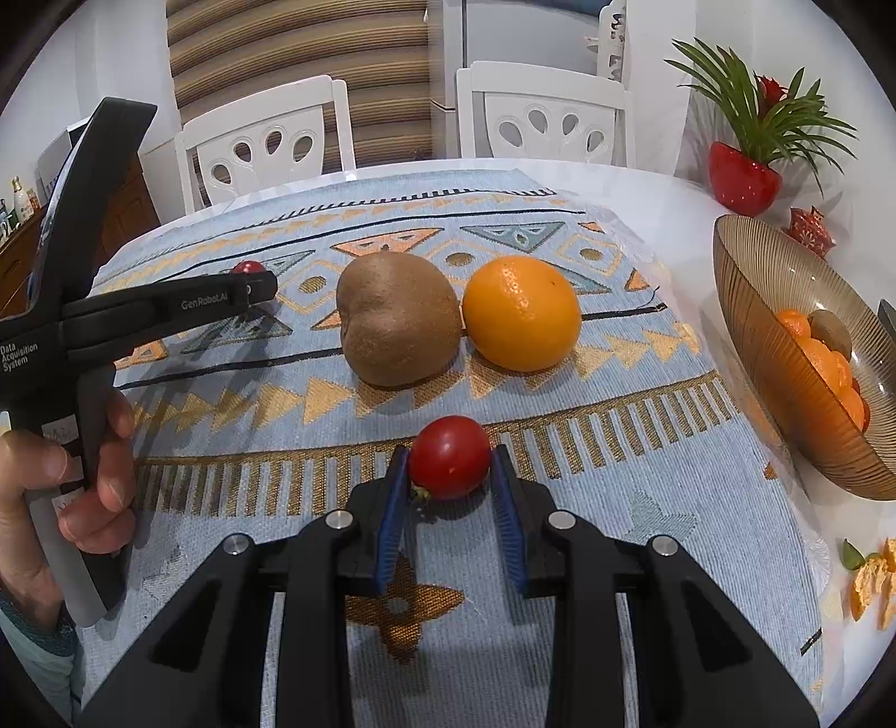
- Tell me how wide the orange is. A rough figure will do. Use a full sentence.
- The orange is approximately 52mm in width.
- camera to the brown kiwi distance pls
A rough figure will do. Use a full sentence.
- In camera coordinates, the brown kiwi has a depth of 132mm.
